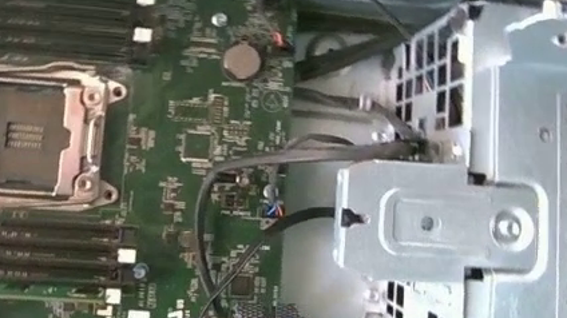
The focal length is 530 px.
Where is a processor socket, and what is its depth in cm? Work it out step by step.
Position in the image: (22, 124)
Edges: (19, 206), (25, 67)
Size in pixels = √((25 - 19)² + (206 - 67)²) = 139 px
Real size ≈ 7.4 cm
Distance from the camera = focal length × real size / size in pixels = 530 × 7.4 / 139 = 28.2 cm
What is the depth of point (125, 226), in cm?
27.8
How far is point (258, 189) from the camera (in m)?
0.290
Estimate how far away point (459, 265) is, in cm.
21.5
